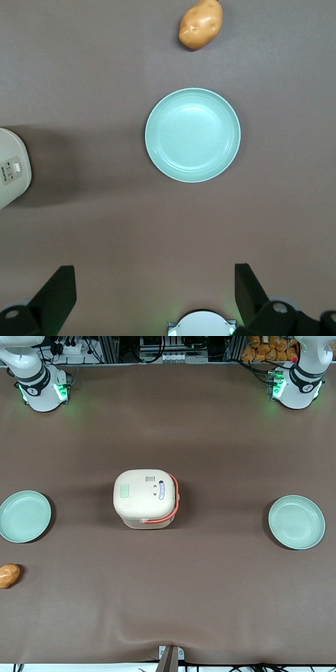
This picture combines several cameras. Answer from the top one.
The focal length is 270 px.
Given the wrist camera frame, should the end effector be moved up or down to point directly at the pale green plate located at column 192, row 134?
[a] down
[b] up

b

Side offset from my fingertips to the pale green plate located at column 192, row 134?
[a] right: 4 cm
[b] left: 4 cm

a

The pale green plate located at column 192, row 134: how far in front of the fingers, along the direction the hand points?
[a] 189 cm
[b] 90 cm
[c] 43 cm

c

